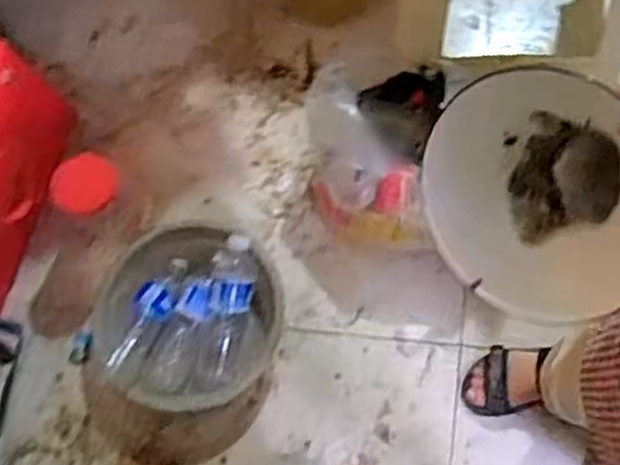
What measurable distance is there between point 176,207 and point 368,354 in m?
0.432

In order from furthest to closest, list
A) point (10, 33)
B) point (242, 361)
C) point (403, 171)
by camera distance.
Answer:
point (10, 33)
point (242, 361)
point (403, 171)

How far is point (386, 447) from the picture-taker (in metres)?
1.290

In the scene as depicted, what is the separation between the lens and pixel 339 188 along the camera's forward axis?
1.209m

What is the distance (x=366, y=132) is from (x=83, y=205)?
43.7 cm

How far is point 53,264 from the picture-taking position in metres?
1.453

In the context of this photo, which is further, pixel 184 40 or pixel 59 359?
pixel 184 40

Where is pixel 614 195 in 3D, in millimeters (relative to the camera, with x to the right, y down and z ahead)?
(242, -29, 587)

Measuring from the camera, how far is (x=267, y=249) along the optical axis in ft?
4.535

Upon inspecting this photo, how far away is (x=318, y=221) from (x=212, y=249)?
185mm

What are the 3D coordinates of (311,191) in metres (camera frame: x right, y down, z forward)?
(0.007, -0.075, 1.388)

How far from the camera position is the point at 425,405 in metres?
1.302

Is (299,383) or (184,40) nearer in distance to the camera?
(299,383)

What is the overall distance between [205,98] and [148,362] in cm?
48.6

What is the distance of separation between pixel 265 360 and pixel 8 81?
59.2 cm

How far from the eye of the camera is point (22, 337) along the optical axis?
4.705ft

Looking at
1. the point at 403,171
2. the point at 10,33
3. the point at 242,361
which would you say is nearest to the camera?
the point at 403,171

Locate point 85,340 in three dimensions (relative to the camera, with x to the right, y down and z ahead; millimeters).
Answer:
(-355, 171, 1377)

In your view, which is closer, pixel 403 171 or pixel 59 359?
pixel 403 171

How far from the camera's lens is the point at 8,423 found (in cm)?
143.4

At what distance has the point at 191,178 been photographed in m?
1.447

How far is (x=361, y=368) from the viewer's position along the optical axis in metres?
1.329

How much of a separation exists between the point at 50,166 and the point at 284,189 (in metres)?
0.374
